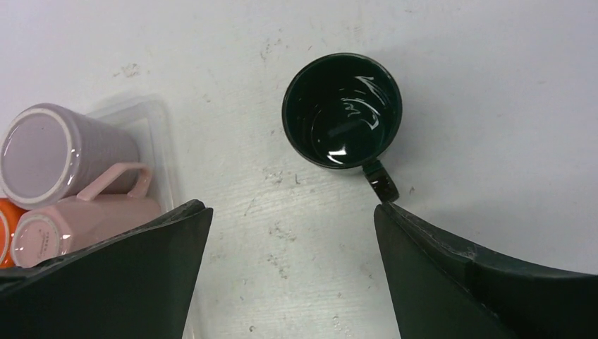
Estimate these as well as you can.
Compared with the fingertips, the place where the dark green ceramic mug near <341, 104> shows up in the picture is higher.
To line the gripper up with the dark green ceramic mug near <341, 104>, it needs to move 48 millimeters right.
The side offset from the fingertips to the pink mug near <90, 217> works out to 172 millimeters left.
